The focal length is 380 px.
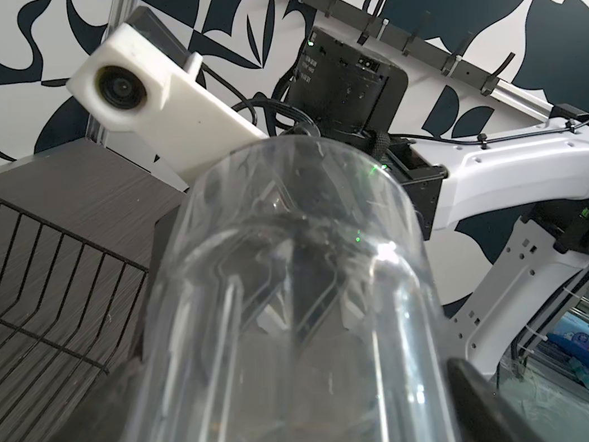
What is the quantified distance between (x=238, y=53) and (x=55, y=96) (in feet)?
1.203

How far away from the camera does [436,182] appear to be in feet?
0.912

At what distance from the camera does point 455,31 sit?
0.629 metres

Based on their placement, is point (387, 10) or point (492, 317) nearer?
point (492, 317)

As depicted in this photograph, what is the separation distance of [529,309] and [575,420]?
1.669 ft

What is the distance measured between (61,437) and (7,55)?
2.331 ft

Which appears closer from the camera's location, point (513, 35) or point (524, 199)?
point (524, 199)

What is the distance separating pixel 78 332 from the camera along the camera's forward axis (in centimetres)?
47.9

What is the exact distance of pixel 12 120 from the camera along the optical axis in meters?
0.639

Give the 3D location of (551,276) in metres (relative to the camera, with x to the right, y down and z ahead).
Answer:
(0.263, 0.050, 0.397)

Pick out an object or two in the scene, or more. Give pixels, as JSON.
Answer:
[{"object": "clear tumbler", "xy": [292, 284]}]

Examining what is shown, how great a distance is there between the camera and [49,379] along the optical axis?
0.425 meters

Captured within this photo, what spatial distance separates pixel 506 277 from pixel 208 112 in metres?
0.394

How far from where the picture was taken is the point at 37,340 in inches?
17.43

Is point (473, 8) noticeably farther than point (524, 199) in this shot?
Yes

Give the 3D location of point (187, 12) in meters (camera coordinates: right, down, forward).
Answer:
(-0.219, -0.401, 0.717)

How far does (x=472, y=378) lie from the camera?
0.085m

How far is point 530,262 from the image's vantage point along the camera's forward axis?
406 millimetres
